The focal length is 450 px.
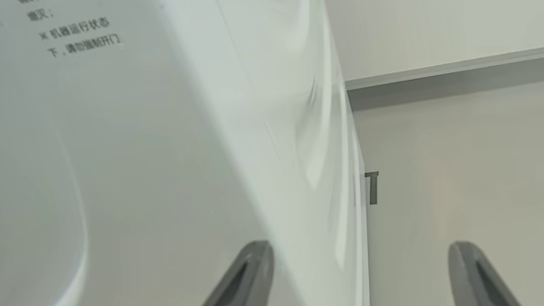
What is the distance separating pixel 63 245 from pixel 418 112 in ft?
2.366

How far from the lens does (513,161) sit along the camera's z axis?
670 mm

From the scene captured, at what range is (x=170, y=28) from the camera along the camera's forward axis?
0.182m

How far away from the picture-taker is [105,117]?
20.3cm

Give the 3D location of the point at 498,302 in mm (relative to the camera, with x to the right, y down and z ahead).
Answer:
(45, 29, 81)

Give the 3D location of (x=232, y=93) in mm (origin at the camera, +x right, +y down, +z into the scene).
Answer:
(-18, -26, 220)

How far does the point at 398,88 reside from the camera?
0.960 m

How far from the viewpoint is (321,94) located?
487mm

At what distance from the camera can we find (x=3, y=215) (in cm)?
27.0

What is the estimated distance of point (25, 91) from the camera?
0.220m

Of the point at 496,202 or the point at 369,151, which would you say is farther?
the point at 369,151

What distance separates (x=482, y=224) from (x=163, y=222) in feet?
1.637

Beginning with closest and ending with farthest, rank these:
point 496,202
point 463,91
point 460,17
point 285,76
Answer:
point 285,76 < point 496,202 < point 460,17 < point 463,91

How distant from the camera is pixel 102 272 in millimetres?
261

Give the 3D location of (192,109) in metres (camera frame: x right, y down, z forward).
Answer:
(-0.032, -0.017, 0.197)

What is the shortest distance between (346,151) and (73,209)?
40.0 centimetres

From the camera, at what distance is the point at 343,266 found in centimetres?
40.7

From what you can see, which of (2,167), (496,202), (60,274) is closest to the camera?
(2,167)

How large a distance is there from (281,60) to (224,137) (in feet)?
0.467

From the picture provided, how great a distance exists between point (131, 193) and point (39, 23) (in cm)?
7.8

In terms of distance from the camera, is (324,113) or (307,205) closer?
(307,205)

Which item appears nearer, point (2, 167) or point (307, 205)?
point (2, 167)

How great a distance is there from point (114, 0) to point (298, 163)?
6.75 inches
